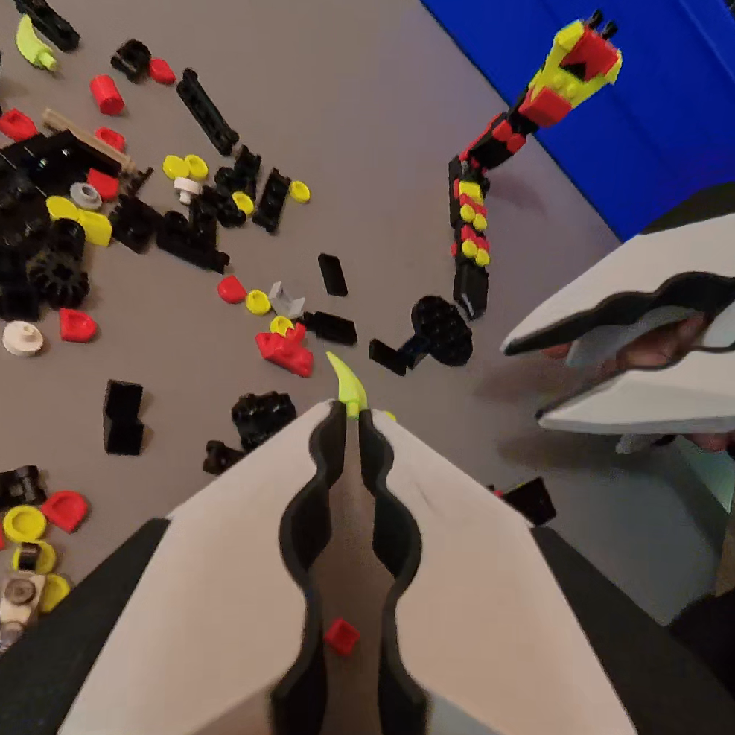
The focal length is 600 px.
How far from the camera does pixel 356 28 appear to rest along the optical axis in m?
0.341

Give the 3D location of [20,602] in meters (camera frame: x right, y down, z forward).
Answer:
(-0.068, 0.047, 0.111)

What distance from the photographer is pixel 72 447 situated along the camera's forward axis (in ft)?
0.462

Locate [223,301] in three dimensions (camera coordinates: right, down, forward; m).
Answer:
(-0.045, -0.017, 0.193)

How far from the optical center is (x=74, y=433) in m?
0.143

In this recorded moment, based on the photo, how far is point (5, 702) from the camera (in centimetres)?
6.2

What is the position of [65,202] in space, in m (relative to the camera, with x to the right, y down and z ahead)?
(-0.081, -0.041, 0.171)

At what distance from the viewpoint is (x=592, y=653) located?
0.228ft

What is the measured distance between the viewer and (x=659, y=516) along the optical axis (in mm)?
307

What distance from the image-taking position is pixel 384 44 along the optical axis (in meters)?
0.354

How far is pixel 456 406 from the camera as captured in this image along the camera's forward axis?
0.242 metres

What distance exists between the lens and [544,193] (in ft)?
1.329
